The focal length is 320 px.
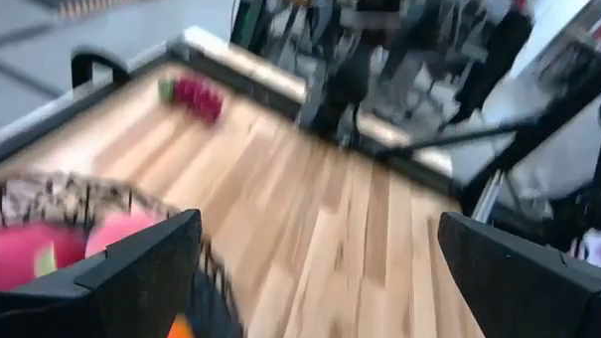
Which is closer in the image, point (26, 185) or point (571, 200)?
point (26, 185)

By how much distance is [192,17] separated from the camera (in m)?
2.768

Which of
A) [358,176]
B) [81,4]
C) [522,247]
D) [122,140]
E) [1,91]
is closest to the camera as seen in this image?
[522,247]

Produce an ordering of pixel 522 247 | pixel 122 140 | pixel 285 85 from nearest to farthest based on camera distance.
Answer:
pixel 522 247, pixel 122 140, pixel 285 85

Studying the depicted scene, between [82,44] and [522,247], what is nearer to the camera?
[522,247]

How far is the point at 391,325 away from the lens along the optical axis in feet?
1.489

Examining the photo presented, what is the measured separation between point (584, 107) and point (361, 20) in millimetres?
434

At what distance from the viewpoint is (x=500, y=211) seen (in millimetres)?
747

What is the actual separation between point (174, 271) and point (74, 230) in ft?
0.856

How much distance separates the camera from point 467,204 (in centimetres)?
72.3

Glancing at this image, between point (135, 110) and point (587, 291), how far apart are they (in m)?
0.609

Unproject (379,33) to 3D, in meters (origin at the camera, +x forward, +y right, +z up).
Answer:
(0.404, 0.100, 0.171)

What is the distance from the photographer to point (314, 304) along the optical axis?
43.3 centimetres

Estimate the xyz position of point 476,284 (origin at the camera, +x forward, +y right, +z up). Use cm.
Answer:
(8.8, 4.9, -3.2)

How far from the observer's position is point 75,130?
18.64 inches

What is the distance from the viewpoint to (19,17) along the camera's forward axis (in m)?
1.945

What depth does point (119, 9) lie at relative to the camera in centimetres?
243.4

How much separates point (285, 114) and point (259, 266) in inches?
14.48

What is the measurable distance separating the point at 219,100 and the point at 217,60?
0.595ft

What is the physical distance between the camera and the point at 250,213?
19.60 inches

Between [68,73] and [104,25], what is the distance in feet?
2.136

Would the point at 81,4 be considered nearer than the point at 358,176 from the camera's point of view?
No

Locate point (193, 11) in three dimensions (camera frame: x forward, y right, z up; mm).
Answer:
(2848, -957, 1405)
